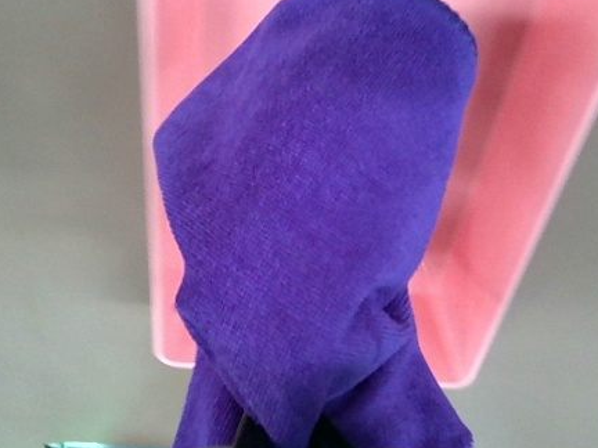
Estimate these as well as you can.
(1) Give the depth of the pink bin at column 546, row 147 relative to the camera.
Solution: It's 32.3 centimetres away.
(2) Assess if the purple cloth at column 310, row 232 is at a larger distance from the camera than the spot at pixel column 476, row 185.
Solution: No
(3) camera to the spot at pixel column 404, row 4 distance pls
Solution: 12.7 centimetres from the camera.
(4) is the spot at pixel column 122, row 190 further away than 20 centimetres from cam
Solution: Yes
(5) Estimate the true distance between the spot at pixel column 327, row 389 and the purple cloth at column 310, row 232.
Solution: The distance is about 3.7 centimetres.
